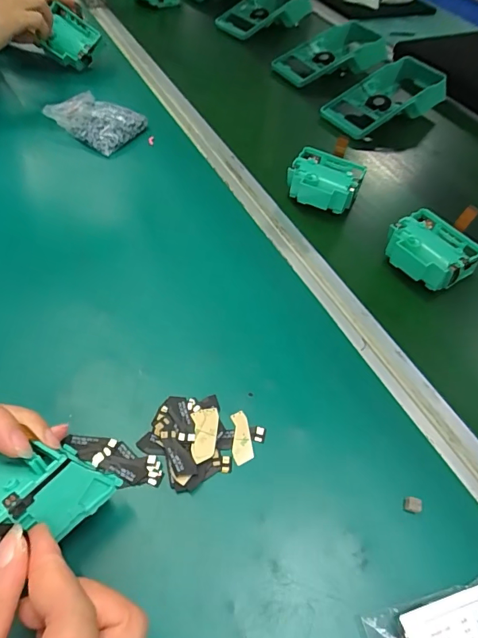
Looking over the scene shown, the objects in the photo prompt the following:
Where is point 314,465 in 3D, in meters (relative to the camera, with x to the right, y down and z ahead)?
(0.052, 0.101, 0.292)

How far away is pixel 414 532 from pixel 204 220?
332mm

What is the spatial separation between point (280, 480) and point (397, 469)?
8.3 cm

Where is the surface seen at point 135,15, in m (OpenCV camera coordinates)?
(-0.199, -0.583, 0.815)

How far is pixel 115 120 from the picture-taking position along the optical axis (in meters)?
0.49

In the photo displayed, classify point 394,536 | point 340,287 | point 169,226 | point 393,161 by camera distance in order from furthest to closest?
point 393,161, point 169,226, point 340,287, point 394,536

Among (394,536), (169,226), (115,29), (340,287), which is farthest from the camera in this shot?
(115,29)

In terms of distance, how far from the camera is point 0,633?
0.16 m

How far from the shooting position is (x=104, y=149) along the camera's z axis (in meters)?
0.48

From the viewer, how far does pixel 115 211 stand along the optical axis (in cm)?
46.2

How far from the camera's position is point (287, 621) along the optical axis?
0.24 metres

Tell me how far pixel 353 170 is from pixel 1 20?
44.5 centimetres

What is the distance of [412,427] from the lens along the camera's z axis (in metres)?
0.32

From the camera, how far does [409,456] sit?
30.3 centimetres

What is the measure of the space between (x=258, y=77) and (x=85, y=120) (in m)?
0.34

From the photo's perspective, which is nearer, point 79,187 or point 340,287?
point 340,287

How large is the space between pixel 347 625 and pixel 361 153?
508 mm

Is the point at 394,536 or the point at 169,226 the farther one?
the point at 169,226

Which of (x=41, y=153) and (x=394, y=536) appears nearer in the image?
(x=394, y=536)

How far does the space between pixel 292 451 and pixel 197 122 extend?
17.49 inches

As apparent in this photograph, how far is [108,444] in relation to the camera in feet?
0.94

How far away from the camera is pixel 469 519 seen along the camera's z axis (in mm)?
279

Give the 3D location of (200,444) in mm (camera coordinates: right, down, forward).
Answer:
(-26, 85, 288)
